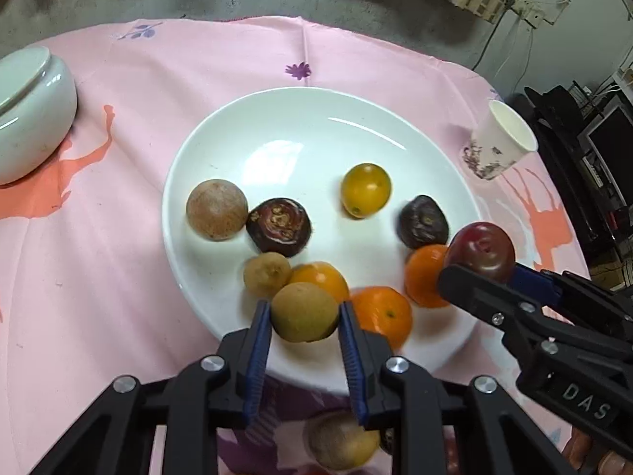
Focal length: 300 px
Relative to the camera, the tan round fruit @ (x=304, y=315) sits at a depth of 0.108 m.
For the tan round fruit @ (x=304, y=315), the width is 0.026 m.
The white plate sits 0.248 m from the camera.
